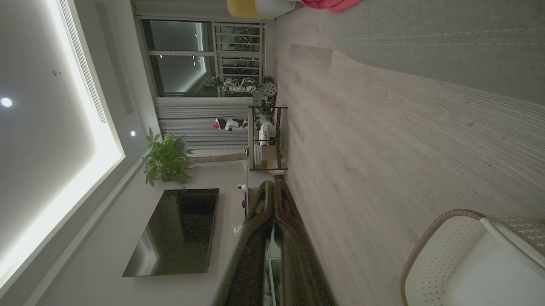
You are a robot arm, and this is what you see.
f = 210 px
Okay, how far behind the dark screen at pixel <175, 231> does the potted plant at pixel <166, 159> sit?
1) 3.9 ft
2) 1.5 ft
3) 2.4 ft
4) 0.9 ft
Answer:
1)
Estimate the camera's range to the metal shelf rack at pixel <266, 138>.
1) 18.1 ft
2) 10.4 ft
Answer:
2)
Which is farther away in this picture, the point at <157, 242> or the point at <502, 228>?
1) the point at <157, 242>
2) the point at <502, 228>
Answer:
1)
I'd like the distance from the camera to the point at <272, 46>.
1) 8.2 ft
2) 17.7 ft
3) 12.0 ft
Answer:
3)
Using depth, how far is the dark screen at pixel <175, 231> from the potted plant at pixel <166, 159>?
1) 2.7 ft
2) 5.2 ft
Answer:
2)
